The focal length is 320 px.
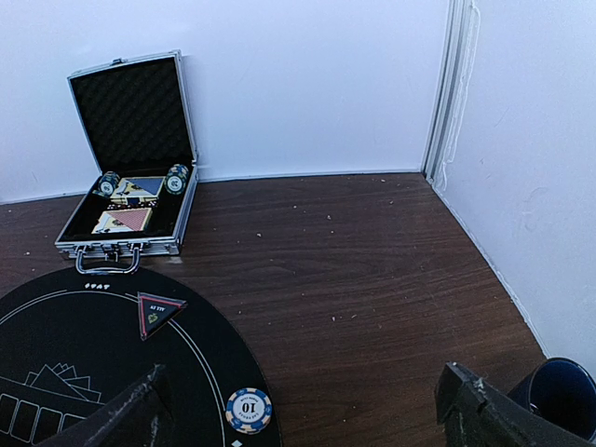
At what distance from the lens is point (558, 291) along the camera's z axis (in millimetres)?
329

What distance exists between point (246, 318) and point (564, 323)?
0.424 meters

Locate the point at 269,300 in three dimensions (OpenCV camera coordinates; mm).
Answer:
(-39, 93, 363)

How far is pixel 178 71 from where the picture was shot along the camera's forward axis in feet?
1.406

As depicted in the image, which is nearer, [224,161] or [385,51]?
[385,51]

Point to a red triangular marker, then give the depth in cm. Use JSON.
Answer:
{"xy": [158, 309], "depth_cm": 33.3}

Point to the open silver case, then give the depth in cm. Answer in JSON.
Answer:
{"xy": [130, 112], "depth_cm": 46.5}

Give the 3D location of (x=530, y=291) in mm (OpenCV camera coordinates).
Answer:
(347, 108, 387)

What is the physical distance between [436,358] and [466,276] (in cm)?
14.5

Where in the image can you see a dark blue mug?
(559, 391)

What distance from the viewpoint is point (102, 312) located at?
0.326 metres

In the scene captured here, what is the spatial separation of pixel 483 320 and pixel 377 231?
204 mm

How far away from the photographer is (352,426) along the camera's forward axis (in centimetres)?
24.4

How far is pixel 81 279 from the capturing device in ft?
1.191

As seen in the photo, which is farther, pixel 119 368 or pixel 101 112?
pixel 101 112

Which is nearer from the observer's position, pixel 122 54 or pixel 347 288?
pixel 347 288

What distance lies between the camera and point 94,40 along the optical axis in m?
0.400

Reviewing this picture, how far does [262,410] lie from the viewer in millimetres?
239

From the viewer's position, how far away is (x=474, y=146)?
0.507 meters

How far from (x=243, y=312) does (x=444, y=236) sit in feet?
1.051
